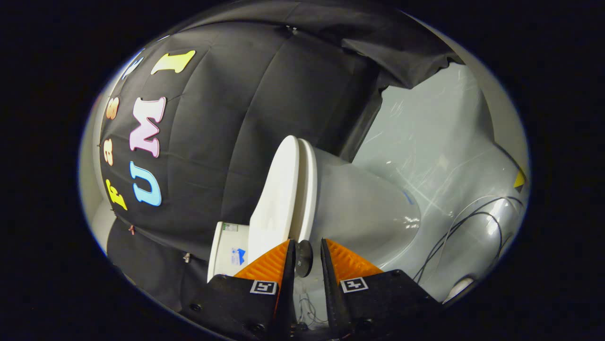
Q: What's the depth of the point at [253, 146] in this frame, in meters?
A: 0.673
Q: From where the camera sits, does the point at [406, 166] lie nearer than the point at [318, 125]? Write 1 for yes and 0 for no.
A: 1
Q: what depth is the point at [231, 133] at
Use meters.
A: 0.617
